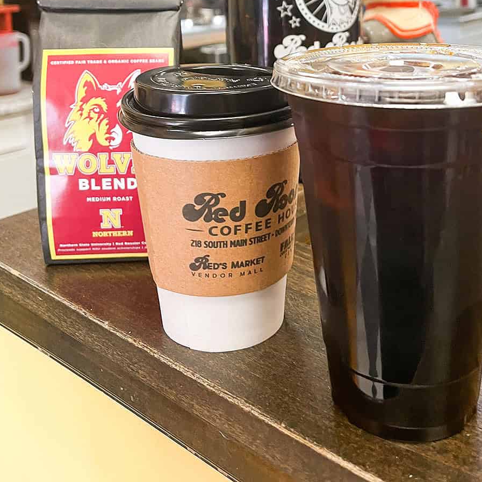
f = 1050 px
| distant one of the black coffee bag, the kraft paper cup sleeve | the black coffee bag |
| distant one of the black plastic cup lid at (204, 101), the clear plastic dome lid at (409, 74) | the black plastic cup lid |
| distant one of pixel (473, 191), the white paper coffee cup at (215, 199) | the white paper coffee cup at (215, 199) |
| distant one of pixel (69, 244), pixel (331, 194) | pixel (69, 244) |
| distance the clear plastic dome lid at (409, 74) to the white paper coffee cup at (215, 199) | 12 cm |
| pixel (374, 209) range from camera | 45 cm |
